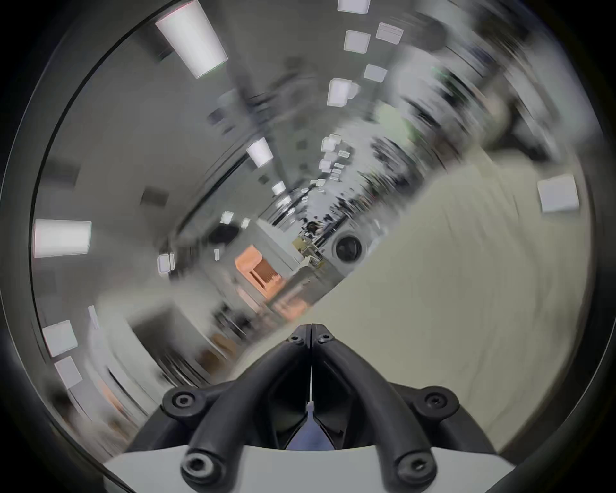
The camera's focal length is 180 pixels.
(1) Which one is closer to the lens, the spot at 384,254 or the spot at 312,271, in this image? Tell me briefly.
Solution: Going with the spot at 384,254.
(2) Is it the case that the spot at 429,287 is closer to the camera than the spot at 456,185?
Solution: yes
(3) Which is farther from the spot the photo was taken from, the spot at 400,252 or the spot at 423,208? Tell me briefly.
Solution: The spot at 423,208 sits farther back.
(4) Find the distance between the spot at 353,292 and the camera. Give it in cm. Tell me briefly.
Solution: 102.4 cm.
